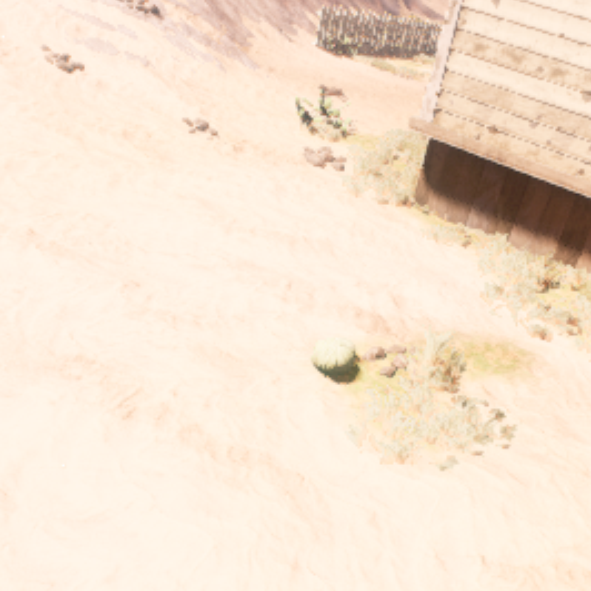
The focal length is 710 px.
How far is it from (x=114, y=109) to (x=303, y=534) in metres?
7.39

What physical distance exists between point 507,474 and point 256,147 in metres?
6.70

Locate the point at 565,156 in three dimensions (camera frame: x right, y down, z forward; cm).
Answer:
(299, -148, 776)

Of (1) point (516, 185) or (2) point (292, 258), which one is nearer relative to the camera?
(2) point (292, 258)

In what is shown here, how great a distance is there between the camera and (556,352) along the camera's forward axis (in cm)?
612

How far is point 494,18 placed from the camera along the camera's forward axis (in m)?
7.91

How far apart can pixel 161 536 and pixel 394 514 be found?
130cm

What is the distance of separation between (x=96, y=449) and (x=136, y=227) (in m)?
3.21

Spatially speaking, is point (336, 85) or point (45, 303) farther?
point (336, 85)

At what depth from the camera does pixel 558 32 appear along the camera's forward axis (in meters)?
7.52

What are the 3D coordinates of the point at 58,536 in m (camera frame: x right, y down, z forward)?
(-1.10, 1.16, 3.39)

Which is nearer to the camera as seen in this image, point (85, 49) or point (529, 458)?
point (529, 458)

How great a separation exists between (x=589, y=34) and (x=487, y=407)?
14.5 feet

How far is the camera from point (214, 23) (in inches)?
539

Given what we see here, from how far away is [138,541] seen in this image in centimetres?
346

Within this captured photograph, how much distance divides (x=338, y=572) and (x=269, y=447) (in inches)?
40.2

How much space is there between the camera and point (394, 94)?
16035mm

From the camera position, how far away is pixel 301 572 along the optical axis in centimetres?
340

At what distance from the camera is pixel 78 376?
460 cm

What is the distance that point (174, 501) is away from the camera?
147 inches

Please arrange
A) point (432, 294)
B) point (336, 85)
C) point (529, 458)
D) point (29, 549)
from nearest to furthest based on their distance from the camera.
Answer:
1. point (29, 549)
2. point (529, 458)
3. point (432, 294)
4. point (336, 85)

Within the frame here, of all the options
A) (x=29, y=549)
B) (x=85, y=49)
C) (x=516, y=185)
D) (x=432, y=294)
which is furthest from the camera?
(x=85, y=49)

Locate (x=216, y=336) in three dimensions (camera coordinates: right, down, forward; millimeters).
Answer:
(-549, 336, 5340)
